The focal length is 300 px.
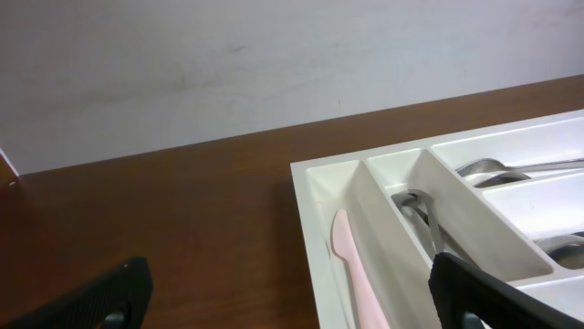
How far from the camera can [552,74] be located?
635mm

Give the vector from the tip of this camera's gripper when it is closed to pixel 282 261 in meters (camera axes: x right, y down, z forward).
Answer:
(-0.009, 0.068, 0.219)

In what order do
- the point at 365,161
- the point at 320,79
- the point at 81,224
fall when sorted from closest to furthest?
the point at 365,161
the point at 81,224
the point at 320,79

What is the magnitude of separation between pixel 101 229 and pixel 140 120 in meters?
0.26

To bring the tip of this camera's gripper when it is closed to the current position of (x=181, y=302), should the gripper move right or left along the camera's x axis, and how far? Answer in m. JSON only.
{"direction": "left", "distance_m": 0.108}

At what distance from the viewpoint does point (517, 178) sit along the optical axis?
0.35m

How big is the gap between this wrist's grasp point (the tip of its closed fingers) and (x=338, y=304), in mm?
135

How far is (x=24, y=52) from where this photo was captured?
20.60 inches

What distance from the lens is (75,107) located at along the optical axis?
1.884 feet

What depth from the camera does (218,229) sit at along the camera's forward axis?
1.228 feet

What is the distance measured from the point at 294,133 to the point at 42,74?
1.575ft

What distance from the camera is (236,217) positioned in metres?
0.39

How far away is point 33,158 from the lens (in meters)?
0.62

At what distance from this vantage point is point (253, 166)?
1.633 feet

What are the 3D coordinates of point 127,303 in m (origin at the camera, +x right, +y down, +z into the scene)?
(-0.046, 0.039, 0.082)

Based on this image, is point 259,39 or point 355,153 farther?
point 259,39

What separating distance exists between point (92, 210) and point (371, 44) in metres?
0.57

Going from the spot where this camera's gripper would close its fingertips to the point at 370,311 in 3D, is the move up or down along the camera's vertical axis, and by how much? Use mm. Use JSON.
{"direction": "down", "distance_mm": 90}

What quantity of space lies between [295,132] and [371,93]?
0.18m

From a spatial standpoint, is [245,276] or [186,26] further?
[186,26]

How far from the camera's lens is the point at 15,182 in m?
0.61

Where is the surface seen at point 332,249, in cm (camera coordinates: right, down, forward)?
(4.3, 8.9, 31.6)

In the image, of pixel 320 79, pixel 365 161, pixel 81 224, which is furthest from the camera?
pixel 320 79

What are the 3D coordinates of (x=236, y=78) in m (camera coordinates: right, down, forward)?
(-0.107, -0.169, 0.572)

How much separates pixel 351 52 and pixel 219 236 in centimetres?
42.0

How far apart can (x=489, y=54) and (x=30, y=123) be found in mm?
936

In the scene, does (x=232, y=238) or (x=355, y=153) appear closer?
(x=232, y=238)
